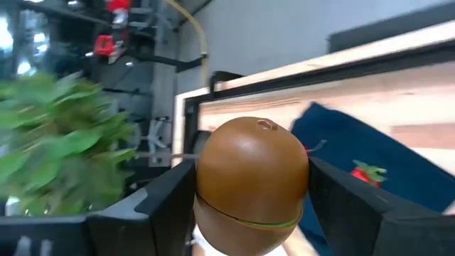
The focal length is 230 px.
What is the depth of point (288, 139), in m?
0.101
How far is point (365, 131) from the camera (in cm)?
31.6
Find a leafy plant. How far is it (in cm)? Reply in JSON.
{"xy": [62, 129], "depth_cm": 26.4}
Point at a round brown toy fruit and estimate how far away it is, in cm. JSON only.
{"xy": [252, 173], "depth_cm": 9.1}
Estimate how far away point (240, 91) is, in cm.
54.2
